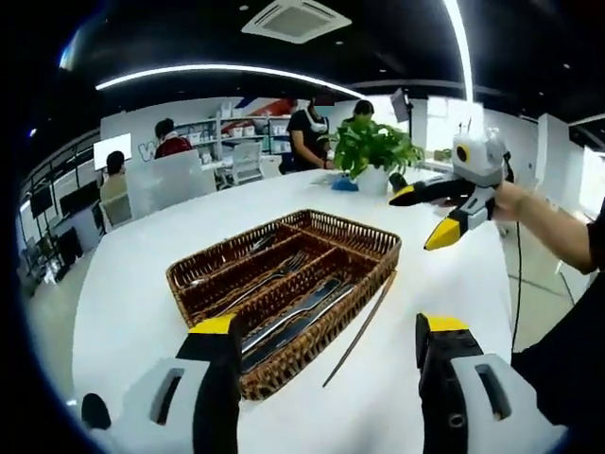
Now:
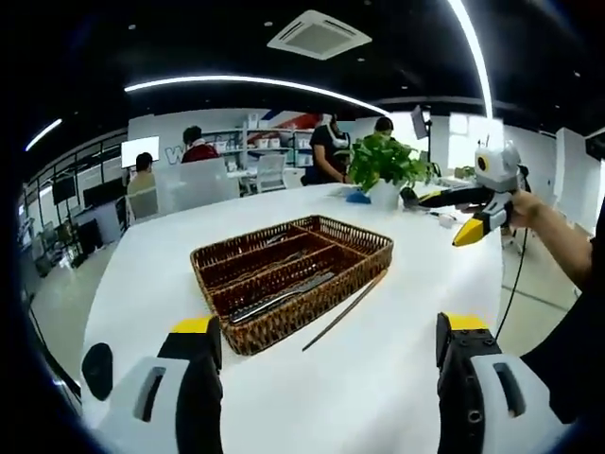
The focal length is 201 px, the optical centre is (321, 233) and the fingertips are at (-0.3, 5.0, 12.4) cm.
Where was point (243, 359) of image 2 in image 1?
[254, 405]
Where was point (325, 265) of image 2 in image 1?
[327, 272]
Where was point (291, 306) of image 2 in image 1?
[305, 341]
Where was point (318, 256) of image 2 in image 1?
[319, 263]
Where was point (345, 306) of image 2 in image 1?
[361, 322]
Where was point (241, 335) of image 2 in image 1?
[250, 386]
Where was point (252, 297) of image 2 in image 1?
[249, 323]
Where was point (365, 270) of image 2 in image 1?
[377, 277]
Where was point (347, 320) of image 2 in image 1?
[366, 339]
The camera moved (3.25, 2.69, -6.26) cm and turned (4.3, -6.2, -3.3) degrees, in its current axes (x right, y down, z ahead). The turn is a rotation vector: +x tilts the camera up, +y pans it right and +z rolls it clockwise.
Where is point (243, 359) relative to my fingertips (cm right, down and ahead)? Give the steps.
Match in image 1: (254, 405)
Lens distortion: too large to triangulate
Depth: about 19.7 cm
Right of the camera: about -9.7 cm
Down from the camera: about 15.6 cm
From the fingertips = (right, down, depth) - fingertips = (-9.7, 15.6, 19.7) - (-0.3, 5.0, 12.4) = (-9.4, 10.6, 7.3) cm
Is that point where the fingertips would close? no
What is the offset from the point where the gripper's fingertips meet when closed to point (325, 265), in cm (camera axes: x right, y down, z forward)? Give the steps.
Match in image 1: (327, 272)
Lens distortion: small
With the camera's turn undone = (327, 272) rotated by (-4.3, 6.2, 3.3) degrees = (346, 289)
Parallax in y = 289 - 265 = 24 px
Pixels from centre = 289 - 233 = 56 px
Depth = (focal length * move down - pixels from centre * move ahead) / parallax = (201 * 2.69 - 56 * (-6.26)) / 24 = (540.69 - (-350.56)) / 24 = 891.25 / 24 = 37.1 cm
Right of the camera = (x - centre x) * depth / focal length = (325 - 321) * 37.1 / 201 = 0.7 cm
Down from the camera = (y - centre y) * depth / focal length = (265 - 233) * 37.1 / 201 = 5.9 cm
From the fingertips = (right, down, depth) - fingertips = (0.7, 5.9, 37.1) - (-0.3, 5.0, 12.4) = (1.0, 0.9, 24.7) cm
Is that point where the fingertips would close? no
